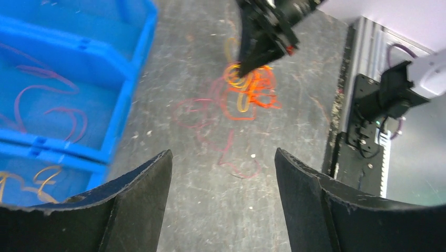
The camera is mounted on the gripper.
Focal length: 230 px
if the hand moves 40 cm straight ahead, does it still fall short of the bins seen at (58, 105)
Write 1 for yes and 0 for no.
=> 0
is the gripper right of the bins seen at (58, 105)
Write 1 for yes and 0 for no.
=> 1
